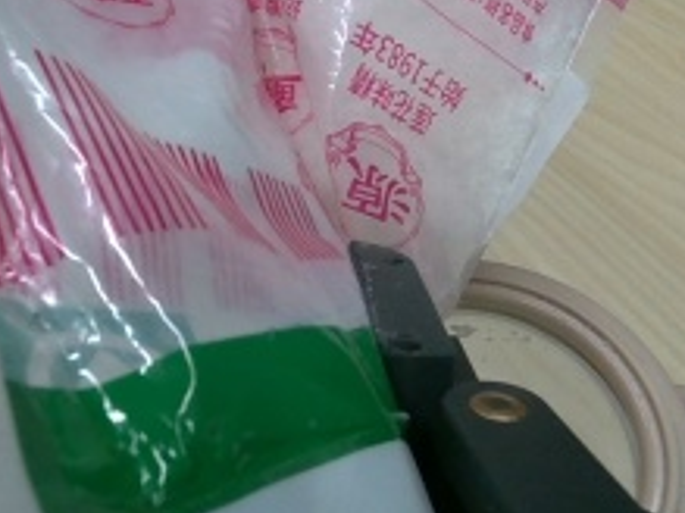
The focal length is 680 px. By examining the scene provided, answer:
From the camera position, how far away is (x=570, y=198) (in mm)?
287

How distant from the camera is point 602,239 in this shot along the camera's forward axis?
0.273m

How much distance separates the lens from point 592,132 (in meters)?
0.309

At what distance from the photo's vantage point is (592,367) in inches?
5.04

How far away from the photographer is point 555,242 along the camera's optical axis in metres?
0.273

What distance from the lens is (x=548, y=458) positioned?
0.220 feet

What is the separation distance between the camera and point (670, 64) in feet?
1.107

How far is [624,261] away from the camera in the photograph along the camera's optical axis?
0.267m

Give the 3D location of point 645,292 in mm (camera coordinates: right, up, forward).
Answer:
(110, -13, 258)

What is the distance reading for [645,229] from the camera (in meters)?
0.276
